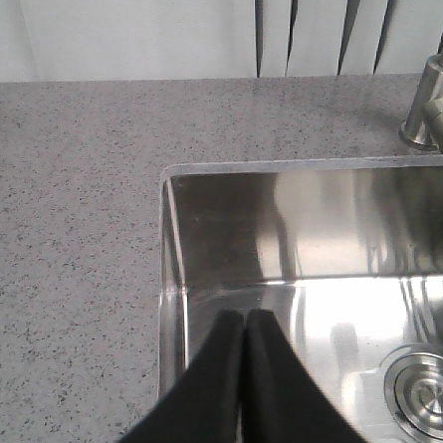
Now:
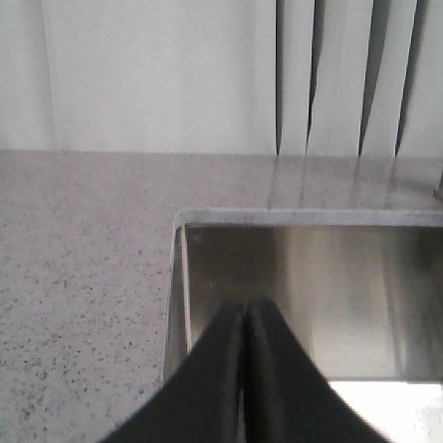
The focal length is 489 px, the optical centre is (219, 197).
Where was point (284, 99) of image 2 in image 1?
[264, 21]
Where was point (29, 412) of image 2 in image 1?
[64, 398]
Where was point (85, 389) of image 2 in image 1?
[102, 375]
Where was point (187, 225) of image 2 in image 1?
[172, 177]
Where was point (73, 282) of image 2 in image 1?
[79, 264]
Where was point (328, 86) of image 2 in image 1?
[309, 7]
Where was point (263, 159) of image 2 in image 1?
[243, 86]
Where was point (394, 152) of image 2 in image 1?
[373, 69]
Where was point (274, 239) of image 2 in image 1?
[251, 184]
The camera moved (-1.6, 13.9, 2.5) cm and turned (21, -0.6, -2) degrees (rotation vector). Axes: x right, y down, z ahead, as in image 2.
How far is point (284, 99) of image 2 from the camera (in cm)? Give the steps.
Match in image 1: (264, 21)
Lens distortion: small
Corrected for the turn = (264, 21) rotated by (-21, 0.6, 2) degrees = (269, 209)
Disparity in y = 209 - 99 = 110 px
Pixels from centre = 209 - 197 = 12 px
Depth = (focal length × move down - pixels from centre × move ahead) / disparity = (489 × 13.9 - 12 × 2.5) / 110 = (6797.1 - 30) / 110 = 6767.1 / 110 = 61.5 cm
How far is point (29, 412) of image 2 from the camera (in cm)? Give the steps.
Match in image 1: (64, 398)
Lens distortion: small
Corrected for the turn = (64, 398) rotated by (-21, 0.6, 2) degrees = (17, 649)
Disparity in y = 649 - 412 = 237 px
Pixels from centre = 649 - 197 = 452 px
Depth = (focal length × move down - pixels from centre × move ahead) / disparity = (489 × 13.9 - 452 × 2.5) / 237 = (6797.1 - 1130) / 237 = 5667.1 / 237 = 23.9 cm
